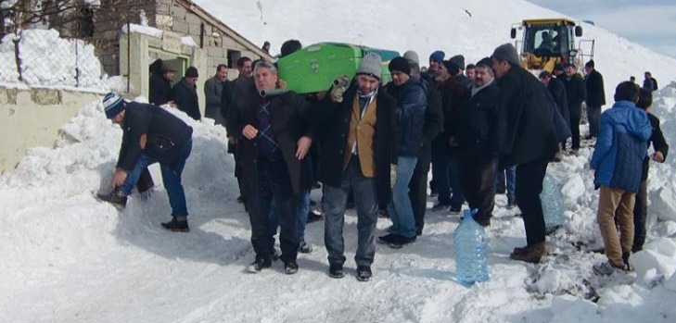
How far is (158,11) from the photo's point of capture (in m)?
18.4

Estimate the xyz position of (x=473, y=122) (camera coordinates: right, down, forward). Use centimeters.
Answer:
(127, -36, 592)

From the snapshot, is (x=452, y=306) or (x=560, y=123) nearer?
(x=452, y=306)

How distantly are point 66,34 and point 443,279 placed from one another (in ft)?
48.4

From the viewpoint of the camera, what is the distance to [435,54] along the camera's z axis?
787cm

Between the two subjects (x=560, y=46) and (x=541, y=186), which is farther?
(x=560, y=46)

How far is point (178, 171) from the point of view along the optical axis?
22.0 feet

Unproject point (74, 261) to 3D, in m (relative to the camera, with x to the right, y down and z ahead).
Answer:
(-2.47, 0.94, 5.97)

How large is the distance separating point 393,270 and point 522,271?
1.06 metres

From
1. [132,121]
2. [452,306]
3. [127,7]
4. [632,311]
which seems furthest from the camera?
[127,7]

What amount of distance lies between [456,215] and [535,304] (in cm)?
284

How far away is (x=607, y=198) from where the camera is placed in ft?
16.5

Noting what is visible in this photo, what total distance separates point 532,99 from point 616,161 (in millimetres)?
878

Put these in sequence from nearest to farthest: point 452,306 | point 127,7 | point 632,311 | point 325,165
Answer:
1. point 632,311
2. point 452,306
3. point 325,165
4. point 127,7

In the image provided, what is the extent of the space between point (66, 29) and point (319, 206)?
12156mm

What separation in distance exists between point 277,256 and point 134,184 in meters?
2.03

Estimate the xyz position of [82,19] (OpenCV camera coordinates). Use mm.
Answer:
(-6741, -3736, 16831)

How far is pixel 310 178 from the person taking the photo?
5621mm

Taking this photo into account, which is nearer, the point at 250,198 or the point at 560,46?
the point at 250,198

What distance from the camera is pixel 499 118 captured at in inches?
217

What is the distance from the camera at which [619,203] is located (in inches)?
202

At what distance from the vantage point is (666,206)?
6.28 metres

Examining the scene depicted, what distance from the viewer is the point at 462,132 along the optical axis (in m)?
6.06
